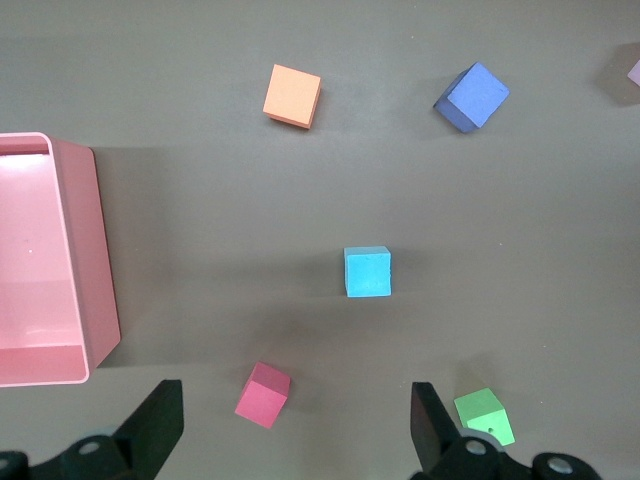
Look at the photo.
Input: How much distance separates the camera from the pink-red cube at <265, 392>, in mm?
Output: 558
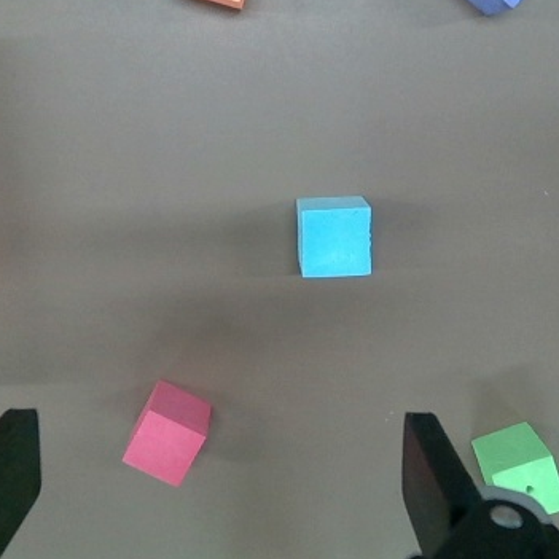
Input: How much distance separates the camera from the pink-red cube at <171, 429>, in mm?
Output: 558
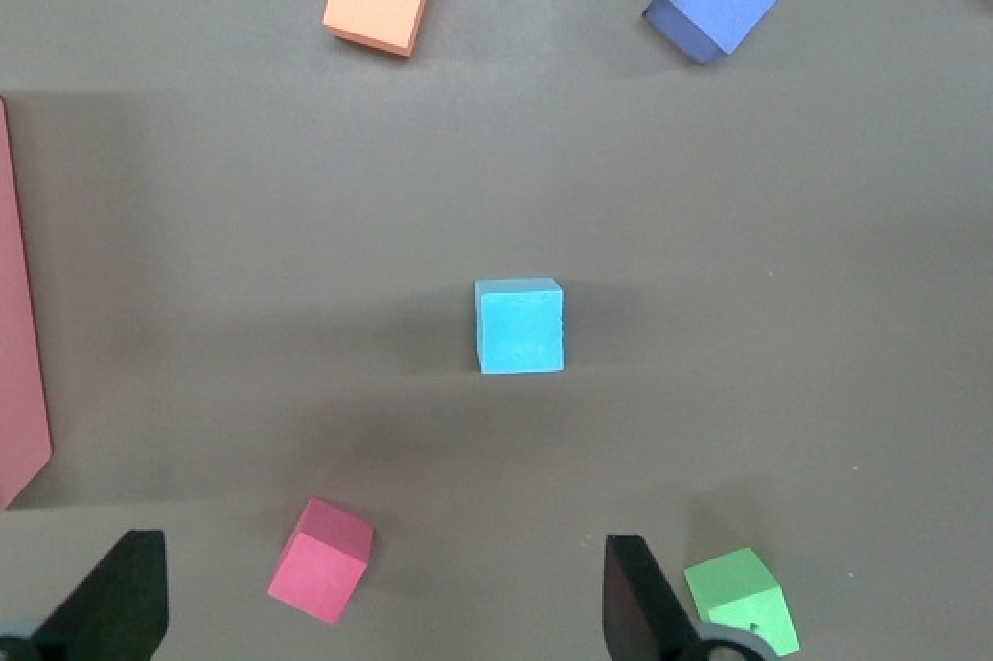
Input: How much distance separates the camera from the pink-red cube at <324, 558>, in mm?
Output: 564
